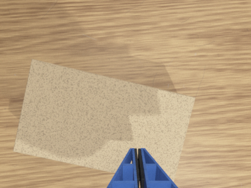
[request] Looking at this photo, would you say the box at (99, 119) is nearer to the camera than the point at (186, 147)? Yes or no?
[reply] yes
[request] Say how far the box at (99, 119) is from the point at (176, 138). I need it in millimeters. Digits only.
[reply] 75
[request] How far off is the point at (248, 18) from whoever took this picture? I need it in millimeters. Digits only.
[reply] 199
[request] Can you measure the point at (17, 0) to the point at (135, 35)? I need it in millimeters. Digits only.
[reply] 142
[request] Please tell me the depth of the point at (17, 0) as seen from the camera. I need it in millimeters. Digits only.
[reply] 191
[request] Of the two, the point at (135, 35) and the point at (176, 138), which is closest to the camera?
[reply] point at (176, 138)
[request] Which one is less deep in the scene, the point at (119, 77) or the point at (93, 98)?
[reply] point at (93, 98)
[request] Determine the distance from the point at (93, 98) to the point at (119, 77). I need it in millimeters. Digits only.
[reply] 58
